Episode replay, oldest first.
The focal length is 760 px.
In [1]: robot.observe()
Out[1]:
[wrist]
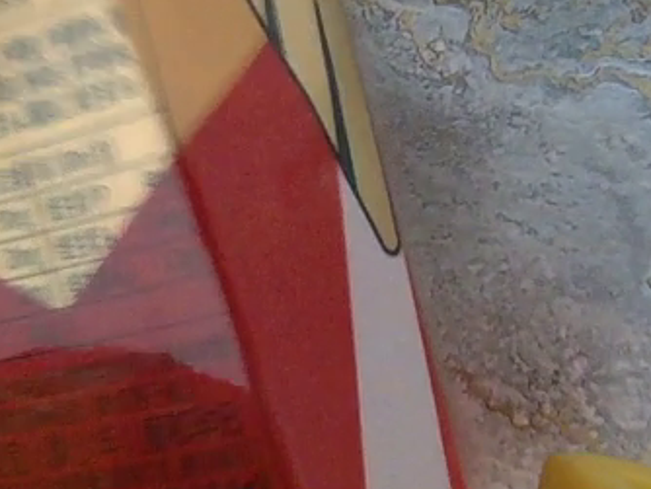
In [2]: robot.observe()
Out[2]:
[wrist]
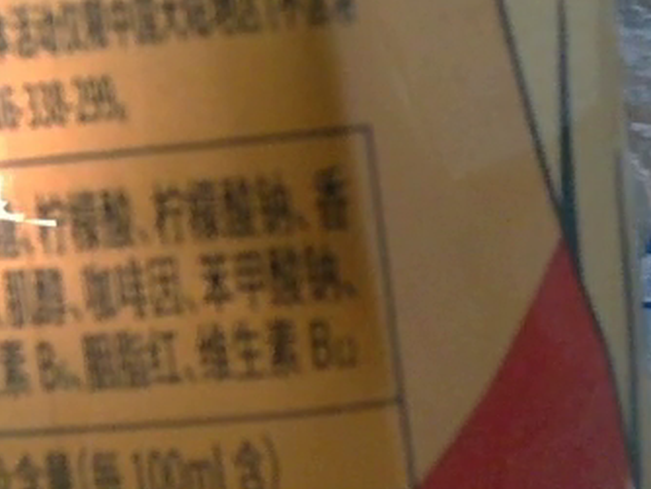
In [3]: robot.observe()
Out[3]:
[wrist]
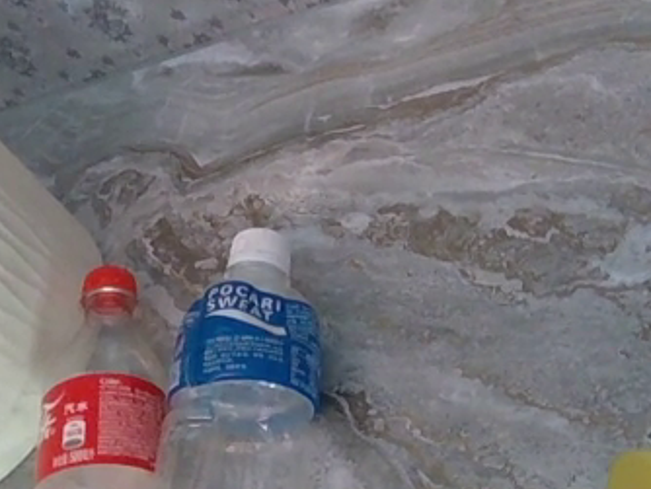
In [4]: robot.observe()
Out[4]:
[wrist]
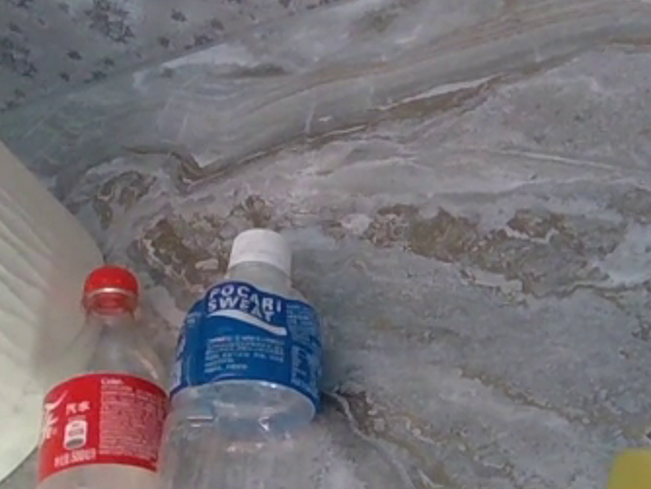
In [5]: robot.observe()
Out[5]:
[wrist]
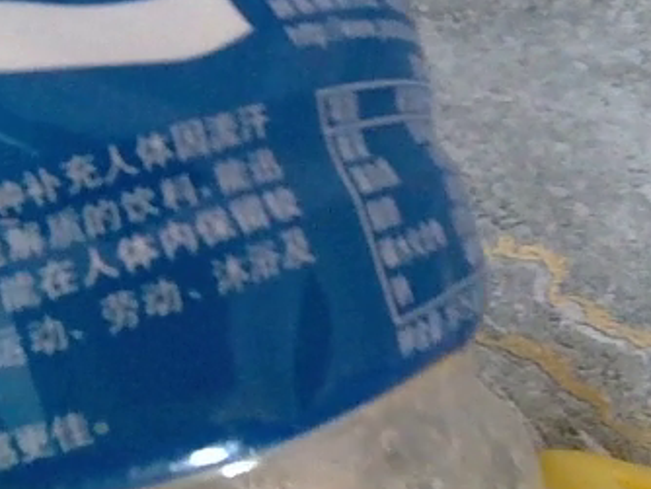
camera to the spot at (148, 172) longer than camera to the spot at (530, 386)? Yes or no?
no

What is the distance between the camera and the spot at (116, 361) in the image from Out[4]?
around 39.3 centimetres

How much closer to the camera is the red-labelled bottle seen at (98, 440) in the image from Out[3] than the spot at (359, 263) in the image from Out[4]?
6.8 centimetres

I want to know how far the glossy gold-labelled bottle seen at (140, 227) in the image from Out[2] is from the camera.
around 4.6 centimetres

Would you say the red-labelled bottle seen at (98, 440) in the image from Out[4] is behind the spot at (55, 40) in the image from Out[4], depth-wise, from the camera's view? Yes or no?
no

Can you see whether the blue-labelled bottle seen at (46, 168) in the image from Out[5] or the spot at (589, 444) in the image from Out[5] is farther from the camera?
the spot at (589, 444) in the image from Out[5]

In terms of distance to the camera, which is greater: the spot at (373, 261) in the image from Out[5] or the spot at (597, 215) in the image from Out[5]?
the spot at (597, 215) in the image from Out[5]

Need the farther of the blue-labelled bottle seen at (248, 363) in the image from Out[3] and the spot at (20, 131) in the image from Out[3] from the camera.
the spot at (20, 131) in the image from Out[3]

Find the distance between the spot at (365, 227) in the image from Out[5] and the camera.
around 6.4 centimetres

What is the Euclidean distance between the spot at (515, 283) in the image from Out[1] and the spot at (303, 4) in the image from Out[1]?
around 7.1 centimetres

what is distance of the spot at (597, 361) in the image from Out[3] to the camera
around 31.3 centimetres

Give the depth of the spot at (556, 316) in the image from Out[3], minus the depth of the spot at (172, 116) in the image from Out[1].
26.0 centimetres

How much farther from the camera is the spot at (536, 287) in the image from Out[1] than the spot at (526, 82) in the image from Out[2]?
8.2 centimetres

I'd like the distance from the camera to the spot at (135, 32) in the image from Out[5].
around 6.0 centimetres

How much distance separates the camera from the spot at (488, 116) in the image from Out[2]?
around 5.0 centimetres

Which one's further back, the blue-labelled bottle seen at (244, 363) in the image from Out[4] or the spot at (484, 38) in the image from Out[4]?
the spot at (484, 38) in the image from Out[4]

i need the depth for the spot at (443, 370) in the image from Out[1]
around 13.5 centimetres

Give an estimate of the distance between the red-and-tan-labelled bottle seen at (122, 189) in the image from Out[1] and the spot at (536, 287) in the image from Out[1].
around 8.3 centimetres

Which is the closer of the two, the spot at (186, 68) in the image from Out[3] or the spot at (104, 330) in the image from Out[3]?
the spot at (104, 330) in the image from Out[3]

